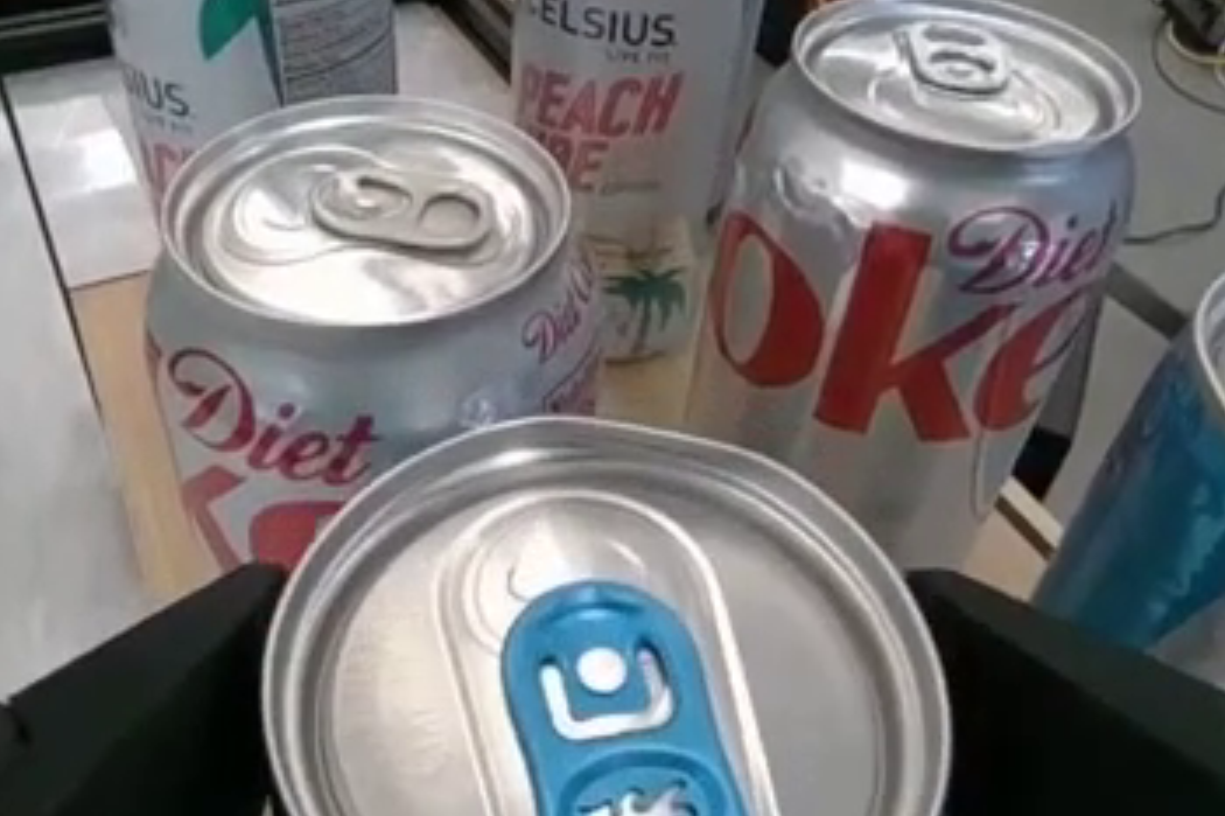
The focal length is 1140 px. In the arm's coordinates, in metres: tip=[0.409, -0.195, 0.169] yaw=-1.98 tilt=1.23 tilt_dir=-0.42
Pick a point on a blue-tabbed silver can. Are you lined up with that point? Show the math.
Blue-tabbed silver can: at (586, 705)
Spot straight below the gripper: (611, 613)
Offset right in the picture ~ -0.004 m
Offset up in the picture ~ -0.020 m
Picture right, in the arm's axes = (cos(yaw), sin(yaw)) = (cos(-1.98), sin(-1.98)) = (-0.398, -0.917)
Picture up, in the arm's axes = (-sin(yaw), cos(yaw)) = (0.917, -0.398)
Move = offset right * picture right + offset up * picture up = -0.004 * (-0.398, -0.917) + (-0.020) * (0.917, -0.398) = (-0.017, 0.012) m
New position = tip + move = (0.409, -0.195) + (-0.017, 0.012) = (0.392, -0.183) m
Length of the move = sqrt((-0.017)**2 + 0.012**2) = 0.021 m
Lined up (within 0.02 m)? 0.021 >= 0.02, so no
